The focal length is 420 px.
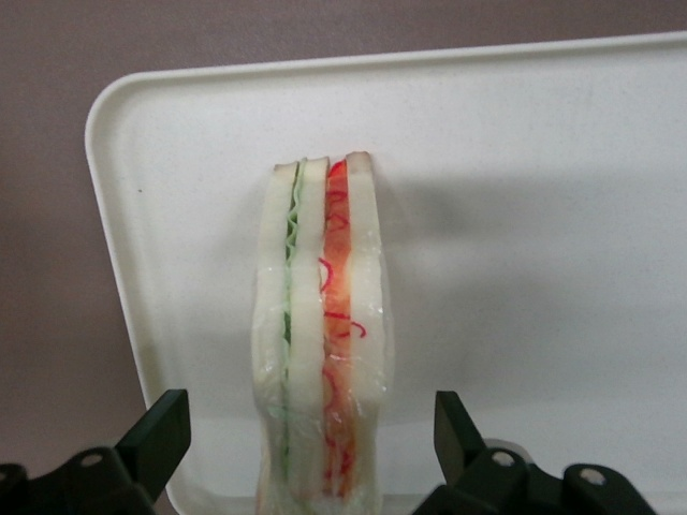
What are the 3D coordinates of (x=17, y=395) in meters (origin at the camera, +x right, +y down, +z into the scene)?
(-0.200, 0.081, 0.252)

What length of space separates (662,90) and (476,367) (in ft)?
0.52

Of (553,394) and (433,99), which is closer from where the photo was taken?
(433,99)

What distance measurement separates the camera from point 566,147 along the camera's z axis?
7.63 inches

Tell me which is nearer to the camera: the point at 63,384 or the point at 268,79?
the point at 268,79

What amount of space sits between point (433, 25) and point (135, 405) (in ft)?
0.86

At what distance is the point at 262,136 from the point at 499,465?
0.17 m

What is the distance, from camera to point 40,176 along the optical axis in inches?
8.34

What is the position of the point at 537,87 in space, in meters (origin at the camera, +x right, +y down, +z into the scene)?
(0.086, -0.079, 0.187)

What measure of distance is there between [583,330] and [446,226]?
0.10 m

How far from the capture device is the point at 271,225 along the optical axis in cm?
16.1

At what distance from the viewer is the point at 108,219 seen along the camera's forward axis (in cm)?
20.6

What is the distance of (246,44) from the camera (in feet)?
0.62

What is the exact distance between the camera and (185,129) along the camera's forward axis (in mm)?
199

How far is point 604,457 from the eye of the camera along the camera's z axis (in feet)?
0.80

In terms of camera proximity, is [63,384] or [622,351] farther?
[63,384]

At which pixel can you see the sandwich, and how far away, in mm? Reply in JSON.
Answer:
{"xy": [322, 354], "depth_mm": 134}

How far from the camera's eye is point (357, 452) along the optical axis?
0.14 metres
